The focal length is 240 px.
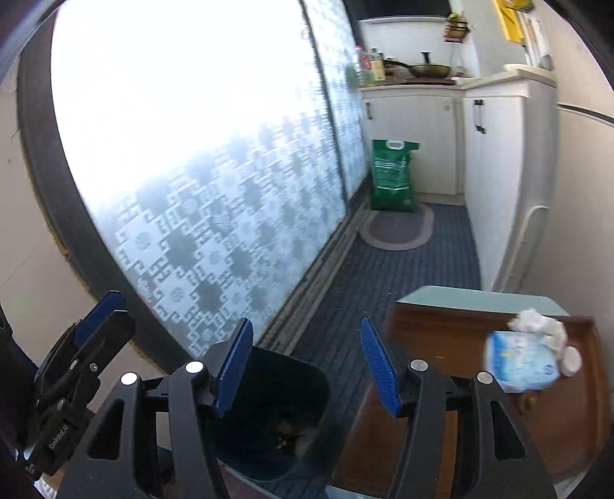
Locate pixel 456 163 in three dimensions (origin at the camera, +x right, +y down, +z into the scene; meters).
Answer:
(0.848, -0.541, 1.057)

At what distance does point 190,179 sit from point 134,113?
0.167 metres

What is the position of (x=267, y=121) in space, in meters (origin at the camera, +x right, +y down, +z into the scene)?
(-0.100, -0.350, 0.525)

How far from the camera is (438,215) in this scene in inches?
45.49

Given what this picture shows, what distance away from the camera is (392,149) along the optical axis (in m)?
1.173

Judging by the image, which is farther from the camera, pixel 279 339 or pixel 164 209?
pixel 279 339

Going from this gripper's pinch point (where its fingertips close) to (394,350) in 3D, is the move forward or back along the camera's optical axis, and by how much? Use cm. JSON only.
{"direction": "back", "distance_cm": 4.5}

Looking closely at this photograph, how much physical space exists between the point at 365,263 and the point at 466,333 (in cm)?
80.8

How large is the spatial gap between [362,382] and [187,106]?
76.6 centimetres

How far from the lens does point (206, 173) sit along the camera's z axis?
39.9 centimetres

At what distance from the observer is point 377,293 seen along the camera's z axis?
83.4cm

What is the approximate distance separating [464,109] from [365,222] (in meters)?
0.874

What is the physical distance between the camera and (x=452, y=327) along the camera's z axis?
19.3cm

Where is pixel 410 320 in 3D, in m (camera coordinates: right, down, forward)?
(0.102, 0.061, 0.211)

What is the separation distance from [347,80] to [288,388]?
1.453 metres

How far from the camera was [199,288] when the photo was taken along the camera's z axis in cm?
42.1

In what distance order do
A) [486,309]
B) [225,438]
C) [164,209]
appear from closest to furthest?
1. [486,309]
2. [164,209]
3. [225,438]

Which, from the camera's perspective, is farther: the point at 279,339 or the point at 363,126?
the point at 363,126

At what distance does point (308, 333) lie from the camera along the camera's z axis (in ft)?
2.497

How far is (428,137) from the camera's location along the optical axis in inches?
41.40

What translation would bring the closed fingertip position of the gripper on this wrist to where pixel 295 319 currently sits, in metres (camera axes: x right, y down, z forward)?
(-0.035, 0.154, 0.595)

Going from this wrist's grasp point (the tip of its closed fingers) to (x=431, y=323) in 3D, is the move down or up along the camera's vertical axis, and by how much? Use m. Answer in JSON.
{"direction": "down", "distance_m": 0.027}

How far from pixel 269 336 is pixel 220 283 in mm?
241

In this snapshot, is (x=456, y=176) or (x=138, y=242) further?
(x=456, y=176)

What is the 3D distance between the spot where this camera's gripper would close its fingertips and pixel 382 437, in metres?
0.112

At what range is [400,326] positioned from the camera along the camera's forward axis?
8.32 inches

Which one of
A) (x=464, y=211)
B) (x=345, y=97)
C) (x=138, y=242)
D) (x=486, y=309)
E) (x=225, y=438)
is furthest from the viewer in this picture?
(x=464, y=211)
